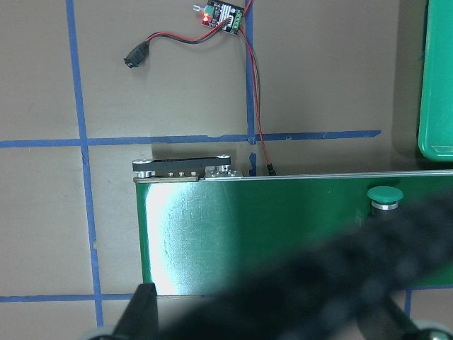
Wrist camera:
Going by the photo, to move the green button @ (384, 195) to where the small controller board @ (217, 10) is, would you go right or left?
left
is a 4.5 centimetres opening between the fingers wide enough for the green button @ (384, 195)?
yes
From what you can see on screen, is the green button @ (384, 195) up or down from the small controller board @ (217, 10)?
down
